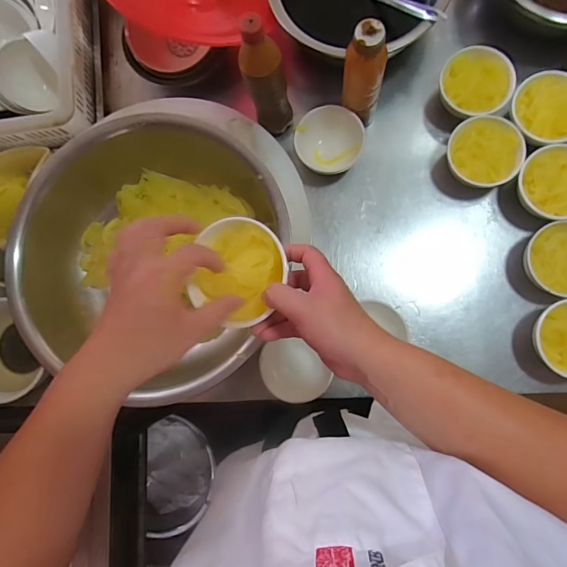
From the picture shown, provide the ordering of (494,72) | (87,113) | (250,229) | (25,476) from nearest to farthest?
(25,476) < (250,229) < (494,72) < (87,113)

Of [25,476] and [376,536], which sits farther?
[25,476]

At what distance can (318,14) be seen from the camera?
713 millimetres

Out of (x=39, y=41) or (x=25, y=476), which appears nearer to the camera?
(x=25, y=476)

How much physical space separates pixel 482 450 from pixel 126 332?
0.981 ft

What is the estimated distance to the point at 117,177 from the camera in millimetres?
704

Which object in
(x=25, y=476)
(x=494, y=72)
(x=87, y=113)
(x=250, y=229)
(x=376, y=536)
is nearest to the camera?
(x=376, y=536)

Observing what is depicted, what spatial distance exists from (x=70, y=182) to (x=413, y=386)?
2.031ft

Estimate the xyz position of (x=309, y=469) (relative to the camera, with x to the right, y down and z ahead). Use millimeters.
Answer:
(21, 150, 329)

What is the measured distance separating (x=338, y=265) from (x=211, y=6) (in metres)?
0.474

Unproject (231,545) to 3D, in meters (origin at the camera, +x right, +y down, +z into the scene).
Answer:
(-0.039, 0.198, 0.308)

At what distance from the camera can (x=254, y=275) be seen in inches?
16.50

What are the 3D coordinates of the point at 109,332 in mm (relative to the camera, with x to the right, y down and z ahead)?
(-141, 39, 331)

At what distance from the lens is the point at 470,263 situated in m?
0.673

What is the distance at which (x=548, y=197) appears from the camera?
621 millimetres

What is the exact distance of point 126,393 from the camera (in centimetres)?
33.9

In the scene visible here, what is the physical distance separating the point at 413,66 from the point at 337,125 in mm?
195

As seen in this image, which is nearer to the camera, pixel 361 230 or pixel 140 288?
pixel 140 288

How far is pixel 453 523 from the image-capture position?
0.274m

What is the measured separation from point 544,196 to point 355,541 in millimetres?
584

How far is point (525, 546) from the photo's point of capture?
24.7cm

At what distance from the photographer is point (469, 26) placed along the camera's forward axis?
2.569ft
